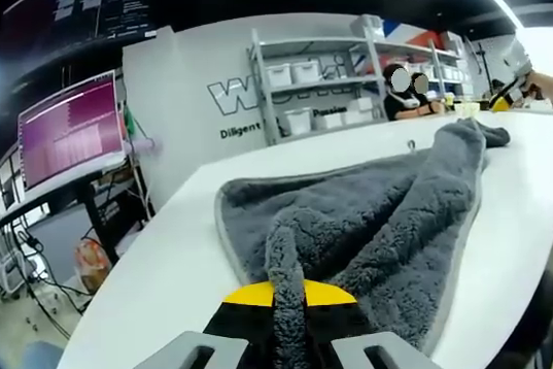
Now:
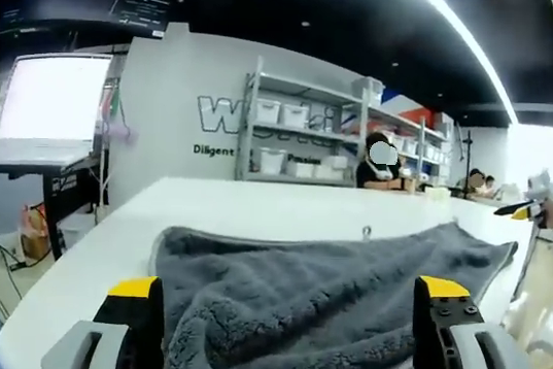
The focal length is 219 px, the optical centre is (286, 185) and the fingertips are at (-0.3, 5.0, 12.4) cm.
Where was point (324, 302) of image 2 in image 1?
[395, 194]
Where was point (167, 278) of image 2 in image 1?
[238, 228]
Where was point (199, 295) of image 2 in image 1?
[276, 215]
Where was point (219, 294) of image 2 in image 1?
[296, 208]
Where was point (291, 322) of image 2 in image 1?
[373, 215]
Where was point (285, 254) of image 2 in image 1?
[344, 178]
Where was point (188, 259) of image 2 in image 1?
[253, 207]
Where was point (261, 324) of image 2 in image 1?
[345, 220]
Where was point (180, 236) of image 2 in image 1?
[240, 188]
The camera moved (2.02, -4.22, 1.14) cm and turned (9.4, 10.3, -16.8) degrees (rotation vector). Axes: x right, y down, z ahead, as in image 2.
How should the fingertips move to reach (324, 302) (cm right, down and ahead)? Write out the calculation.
Match in image 1: (395, 194)
Lens distortion: too large to triangulate
Depth by eye ≈ 17.2 cm
Right of the camera ≈ 3.4 cm
Down from the camera ≈ 10.4 cm
Offset = (right, down, depth) - fingertips = (3.4, 10.4, 17.2) - (-0.3, 5.0, 12.4) = (3.7, 5.4, 4.8) cm
Would the fingertips close on that exact spot? no
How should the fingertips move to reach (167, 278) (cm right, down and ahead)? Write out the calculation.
Match in image 1: (238, 228)
Lens distortion: too large to triangulate
Depth by eye ≈ 18.7 cm
Right of the camera ≈ -12.3 cm
Down from the camera ≈ 9.7 cm
Offset = (right, down, depth) - fingertips = (-12.3, 9.7, 18.7) - (-0.3, 5.0, 12.4) = (-12.0, 4.7, 6.3) cm
Would the fingertips close on that exact spot? no
